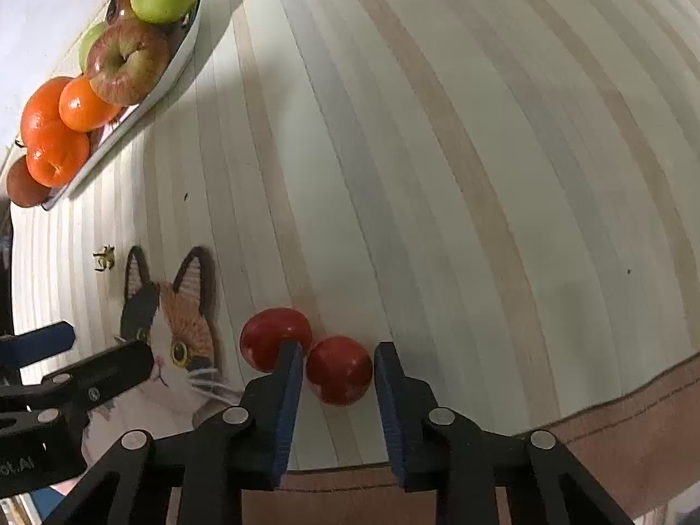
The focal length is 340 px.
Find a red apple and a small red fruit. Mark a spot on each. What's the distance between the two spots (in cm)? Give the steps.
Red apple: pixel (126, 63), depth ≈ 15.7 cm
Small red fruit: pixel (337, 366), depth ≈ 11.6 cm
Difference across the image ≈ 21.2 cm
Depth difference = 15.7 - 11.6 = 4.1 cm
Straight-line distance = √(difference across the image² + depth difference²) = √(21.2² + 4.1²) = 21.6 cm
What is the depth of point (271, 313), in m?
0.13
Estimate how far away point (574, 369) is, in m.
0.10
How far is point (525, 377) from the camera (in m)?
0.11
